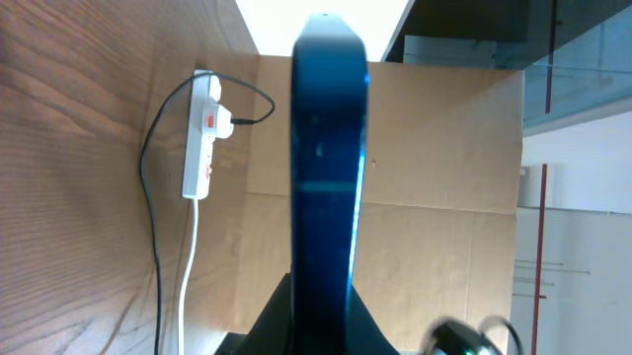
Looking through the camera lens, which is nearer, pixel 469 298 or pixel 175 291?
pixel 175 291

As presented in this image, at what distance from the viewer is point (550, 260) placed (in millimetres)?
2832

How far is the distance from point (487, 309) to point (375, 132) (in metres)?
0.582

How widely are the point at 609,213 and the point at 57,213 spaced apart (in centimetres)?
377.3

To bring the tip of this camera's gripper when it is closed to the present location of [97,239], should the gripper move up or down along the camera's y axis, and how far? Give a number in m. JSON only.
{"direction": "down", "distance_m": 0.027}

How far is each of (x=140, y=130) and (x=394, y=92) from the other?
2.355 ft

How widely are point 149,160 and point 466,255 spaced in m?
0.827

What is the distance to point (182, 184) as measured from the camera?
49.9 cm

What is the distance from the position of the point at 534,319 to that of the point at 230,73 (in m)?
3.371

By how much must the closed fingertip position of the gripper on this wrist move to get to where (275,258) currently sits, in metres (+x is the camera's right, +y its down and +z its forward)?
(-0.127, 0.205, 0.850)

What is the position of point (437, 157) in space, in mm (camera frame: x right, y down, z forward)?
(335, -58, 897)

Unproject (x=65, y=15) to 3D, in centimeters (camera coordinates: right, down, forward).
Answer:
(-20.3, -13.1, 25.5)

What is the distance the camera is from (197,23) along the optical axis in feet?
1.647

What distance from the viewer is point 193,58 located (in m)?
0.494

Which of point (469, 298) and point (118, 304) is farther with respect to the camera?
point (469, 298)

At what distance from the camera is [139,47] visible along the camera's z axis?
357 mm

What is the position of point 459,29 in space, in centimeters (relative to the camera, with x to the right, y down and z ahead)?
(114.1, -120.5, 257.1)

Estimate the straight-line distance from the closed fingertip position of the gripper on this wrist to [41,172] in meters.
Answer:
0.265

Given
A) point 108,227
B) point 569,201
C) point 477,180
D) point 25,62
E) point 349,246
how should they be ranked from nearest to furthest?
1. point 349,246
2. point 25,62
3. point 108,227
4. point 477,180
5. point 569,201

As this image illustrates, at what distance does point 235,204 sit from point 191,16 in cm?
48.2

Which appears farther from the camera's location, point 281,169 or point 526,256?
point 526,256

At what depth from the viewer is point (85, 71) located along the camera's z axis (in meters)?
0.281

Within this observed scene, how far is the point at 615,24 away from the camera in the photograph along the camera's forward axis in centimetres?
255.9

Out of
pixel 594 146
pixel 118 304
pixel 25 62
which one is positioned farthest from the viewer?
pixel 594 146

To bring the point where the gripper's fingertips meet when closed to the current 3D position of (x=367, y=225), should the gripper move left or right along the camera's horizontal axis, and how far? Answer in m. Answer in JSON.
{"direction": "right", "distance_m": 0.140}

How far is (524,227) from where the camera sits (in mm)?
2859

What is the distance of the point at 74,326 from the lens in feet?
0.973
